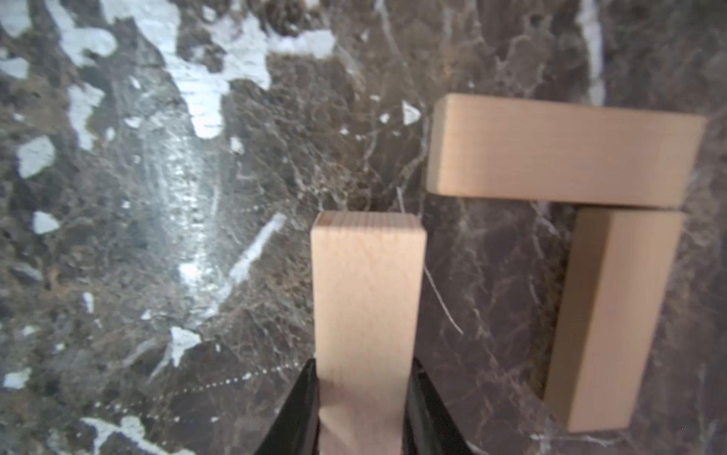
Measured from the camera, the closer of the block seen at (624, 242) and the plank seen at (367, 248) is the plank.
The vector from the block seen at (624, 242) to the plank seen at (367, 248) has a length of 0.098 m.
